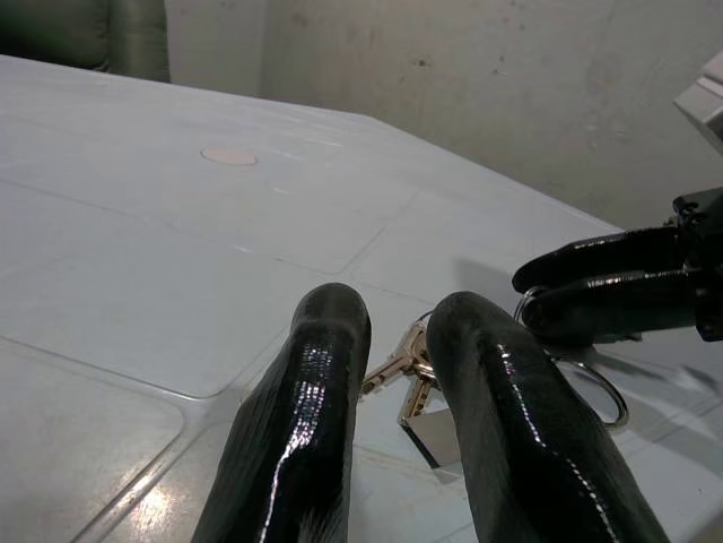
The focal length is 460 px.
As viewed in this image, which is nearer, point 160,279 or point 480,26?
point 160,279

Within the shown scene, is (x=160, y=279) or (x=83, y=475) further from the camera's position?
(x=160, y=279)

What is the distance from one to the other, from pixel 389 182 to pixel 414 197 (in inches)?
1.58

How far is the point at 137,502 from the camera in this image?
4.79 inches

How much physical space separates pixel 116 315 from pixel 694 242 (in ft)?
0.804

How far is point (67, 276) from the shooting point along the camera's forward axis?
19.9 centimetres

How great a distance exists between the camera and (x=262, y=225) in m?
0.299

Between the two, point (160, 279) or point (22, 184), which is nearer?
point (160, 279)

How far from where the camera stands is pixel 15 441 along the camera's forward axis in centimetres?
12.7

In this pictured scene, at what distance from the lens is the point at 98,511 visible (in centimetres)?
11.7

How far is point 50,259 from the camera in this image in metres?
0.208

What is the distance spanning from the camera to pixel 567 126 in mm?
809

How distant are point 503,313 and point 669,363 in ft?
0.792

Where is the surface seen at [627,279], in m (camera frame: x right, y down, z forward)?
(0.117, 0.005, 0.203)

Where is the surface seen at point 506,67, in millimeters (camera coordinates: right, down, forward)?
(258, -374, 842)

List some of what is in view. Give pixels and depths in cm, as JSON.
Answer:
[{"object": "keys", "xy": [411, 368], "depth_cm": 19.6}]

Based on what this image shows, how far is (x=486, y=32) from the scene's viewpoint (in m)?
0.852

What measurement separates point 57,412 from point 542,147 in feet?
2.792
